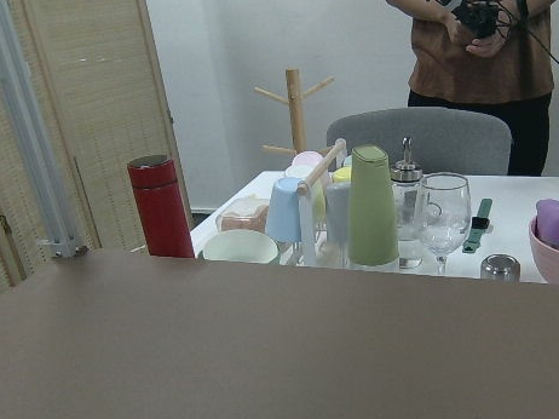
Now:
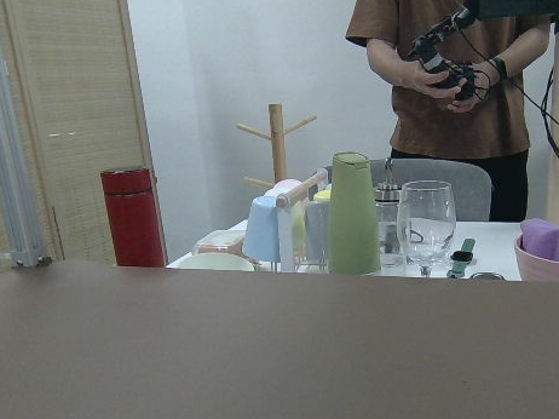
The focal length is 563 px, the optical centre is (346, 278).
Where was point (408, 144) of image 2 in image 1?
[426, 87]
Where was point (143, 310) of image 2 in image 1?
[179, 314]
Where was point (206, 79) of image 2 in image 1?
[217, 2]
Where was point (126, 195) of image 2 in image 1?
[153, 189]
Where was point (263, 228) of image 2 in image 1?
[284, 211]
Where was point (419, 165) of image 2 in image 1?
[437, 115]
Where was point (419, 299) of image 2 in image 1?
[434, 305]
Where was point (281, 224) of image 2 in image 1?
[302, 210]
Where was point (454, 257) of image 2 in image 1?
[470, 225]
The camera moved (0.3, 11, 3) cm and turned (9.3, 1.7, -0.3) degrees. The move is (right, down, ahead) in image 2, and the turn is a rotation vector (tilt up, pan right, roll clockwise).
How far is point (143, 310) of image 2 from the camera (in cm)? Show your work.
Same point in image 1: (179, 314)
Lens distortion: small
Corrected for the turn = (179, 314) rotated by (-9.3, -1.7, 0.3) degrees = (156, 407)
Parallax in y = 407 - 310 = 97 px
Pixels from centre = 407 - 278 = 129 px
Depth = (focal length × move down - pixels from centre × move ahead) / parallax = (563 × 11 - 129 × 3) / 97 = (6193 - 387) / 97 = 5806 / 97 = 59.9 cm
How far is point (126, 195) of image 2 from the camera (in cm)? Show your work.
Same point in image 1: (153, 189)
Lens distortion: small
Corrected for the turn = (153, 189) rotated by (-9.3, -1.7, 0.3) degrees = (137, 280)
Parallax in y = 280 - 195 = 85 px
Pixels from centre = 280 - 278 = 2 px
Depth = (focal length × move down - pixels from centre × move ahead) / parallax = (563 × 11 - 2 × 3) / 85 = (6193 - 6) / 85 = 6187 / 85 = 72.8 cm
